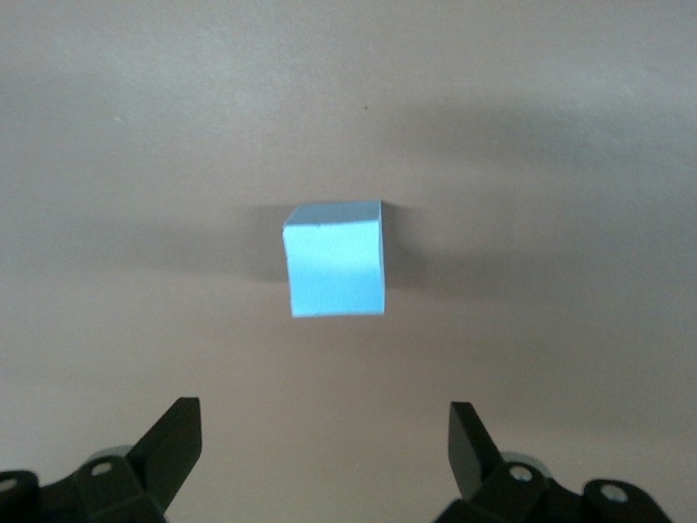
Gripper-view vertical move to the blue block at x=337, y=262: up
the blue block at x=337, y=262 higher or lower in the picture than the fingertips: higher
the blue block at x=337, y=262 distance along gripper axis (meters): 0.10
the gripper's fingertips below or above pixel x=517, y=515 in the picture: above
